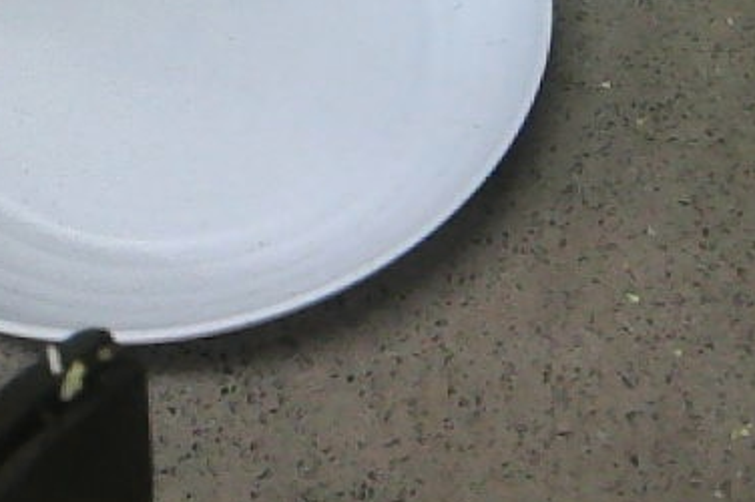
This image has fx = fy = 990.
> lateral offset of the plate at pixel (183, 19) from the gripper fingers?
left 8.9 centimetres
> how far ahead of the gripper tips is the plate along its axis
21.1 centimetres
